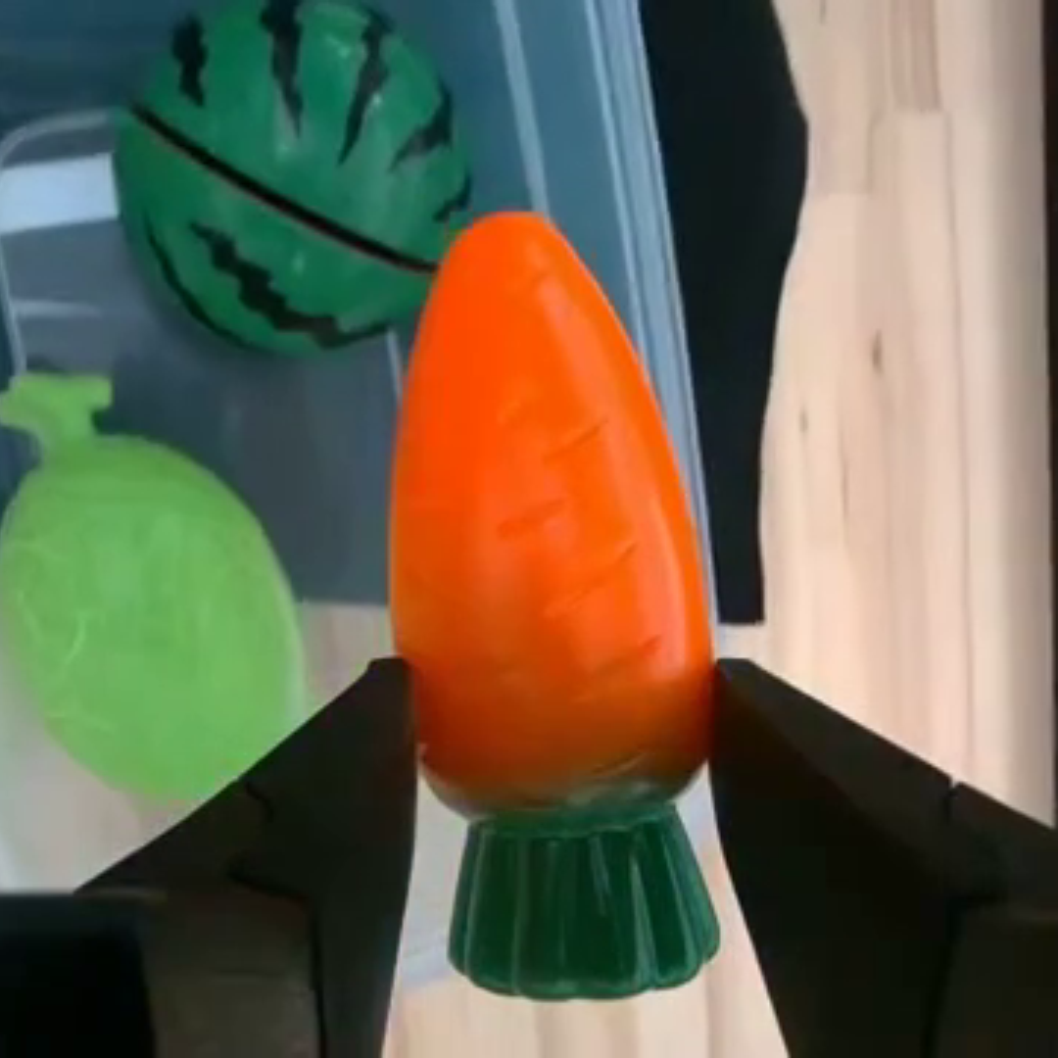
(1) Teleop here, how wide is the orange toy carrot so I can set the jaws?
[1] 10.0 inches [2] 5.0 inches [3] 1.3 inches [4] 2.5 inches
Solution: 3
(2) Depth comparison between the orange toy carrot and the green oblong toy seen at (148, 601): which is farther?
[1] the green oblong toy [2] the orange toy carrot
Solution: 1
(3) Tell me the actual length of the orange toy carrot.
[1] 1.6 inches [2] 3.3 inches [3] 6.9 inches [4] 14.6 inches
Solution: 2
